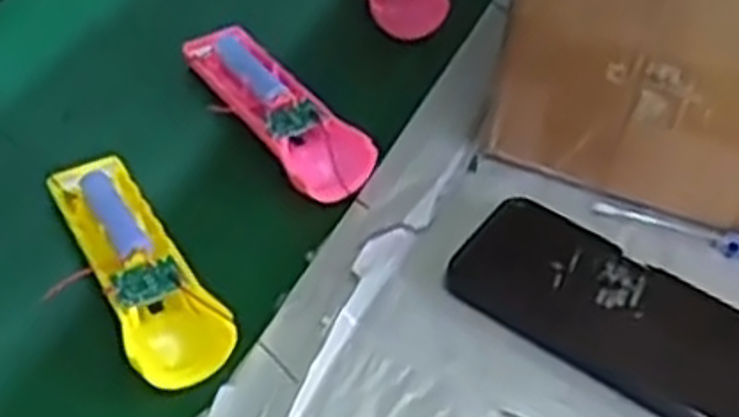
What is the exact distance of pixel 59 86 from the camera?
684 millimetres

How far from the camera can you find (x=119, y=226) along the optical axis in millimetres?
583

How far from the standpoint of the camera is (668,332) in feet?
1.910

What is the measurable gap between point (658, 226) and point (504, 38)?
0.435ft

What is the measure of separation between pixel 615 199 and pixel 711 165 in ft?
0.191

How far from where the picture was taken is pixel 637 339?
0.575 m

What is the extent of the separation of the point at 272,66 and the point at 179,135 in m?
0.074

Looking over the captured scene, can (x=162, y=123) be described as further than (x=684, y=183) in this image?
Yes

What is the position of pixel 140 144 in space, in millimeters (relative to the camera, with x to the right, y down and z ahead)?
(-140, -39, 691)

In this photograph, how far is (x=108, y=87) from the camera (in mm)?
688

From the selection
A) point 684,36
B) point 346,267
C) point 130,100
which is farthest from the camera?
point 130,100

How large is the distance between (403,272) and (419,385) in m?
0.065

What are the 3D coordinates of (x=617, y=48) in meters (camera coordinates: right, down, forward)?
(0.124, -0.080, 0.570)

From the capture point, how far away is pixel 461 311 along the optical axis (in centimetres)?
58.1

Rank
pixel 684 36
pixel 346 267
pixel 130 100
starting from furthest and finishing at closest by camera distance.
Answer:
1. pixel 130 100
2. pixel 346 267
3. pixel 684 36

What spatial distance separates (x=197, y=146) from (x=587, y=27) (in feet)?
0.824

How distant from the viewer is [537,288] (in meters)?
0.598

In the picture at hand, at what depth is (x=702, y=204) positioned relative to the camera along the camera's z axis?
2.044ft

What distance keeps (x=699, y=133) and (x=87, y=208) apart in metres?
0.321

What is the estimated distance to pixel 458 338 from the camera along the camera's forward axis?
573mm

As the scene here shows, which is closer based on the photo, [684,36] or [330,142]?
[684,36]

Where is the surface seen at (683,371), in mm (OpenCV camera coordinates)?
(153, 79, 562)
